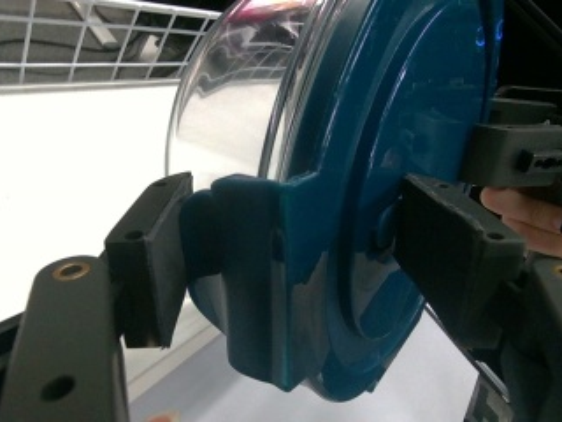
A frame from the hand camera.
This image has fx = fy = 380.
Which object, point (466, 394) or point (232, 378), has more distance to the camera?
Point (466, 394).
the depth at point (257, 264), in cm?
About 8.9 cm.
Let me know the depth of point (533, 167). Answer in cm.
About 14.8 cm.
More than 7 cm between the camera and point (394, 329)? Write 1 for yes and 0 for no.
1
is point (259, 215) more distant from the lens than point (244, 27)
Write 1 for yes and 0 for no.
0
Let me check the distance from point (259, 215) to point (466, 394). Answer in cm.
About 62.6 cm.
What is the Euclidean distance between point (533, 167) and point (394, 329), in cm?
About 8.5 cm.
